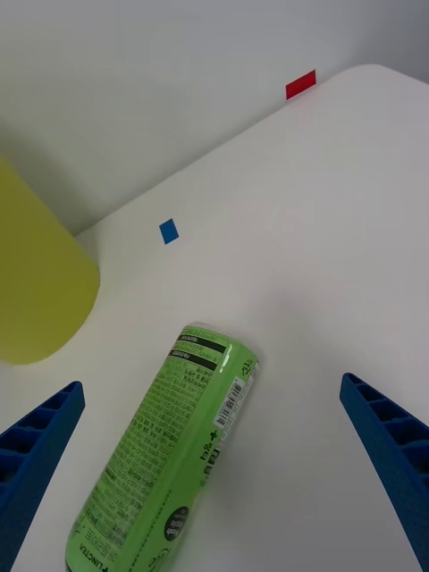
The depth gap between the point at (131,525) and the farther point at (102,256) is 25.6 cm.
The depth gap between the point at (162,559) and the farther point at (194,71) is 20.6 cm.
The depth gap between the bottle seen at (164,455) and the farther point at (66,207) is 26.9 cm.
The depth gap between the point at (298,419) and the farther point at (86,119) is 15.7 cm.
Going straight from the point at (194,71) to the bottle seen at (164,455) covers 40.8 cm.
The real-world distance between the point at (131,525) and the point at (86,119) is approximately 40.5 cm.
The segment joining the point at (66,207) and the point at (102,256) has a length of 9.4 cm.
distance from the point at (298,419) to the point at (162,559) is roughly 12.1 cm
